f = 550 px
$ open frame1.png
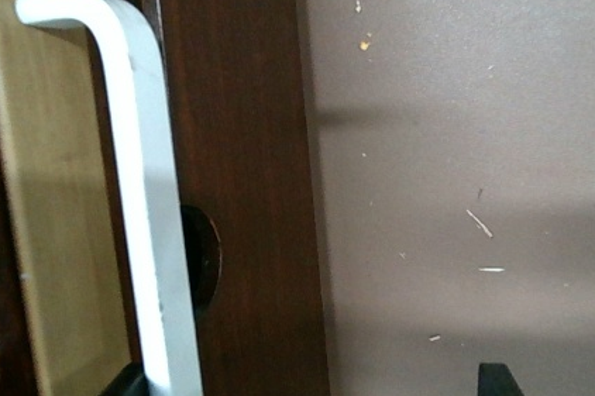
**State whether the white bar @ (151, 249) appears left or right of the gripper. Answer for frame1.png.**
left

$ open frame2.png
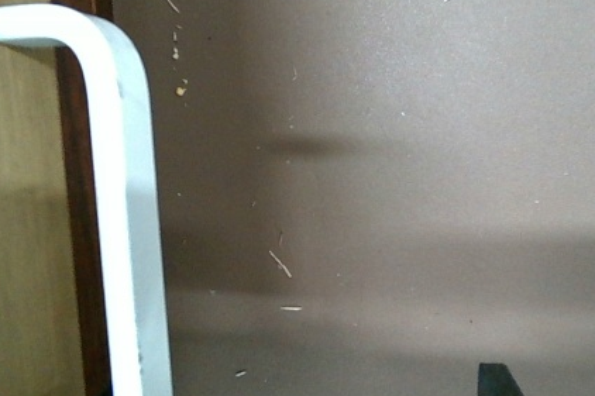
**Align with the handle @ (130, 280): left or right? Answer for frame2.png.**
left

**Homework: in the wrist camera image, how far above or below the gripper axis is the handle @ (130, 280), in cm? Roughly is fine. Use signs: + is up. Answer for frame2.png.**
4

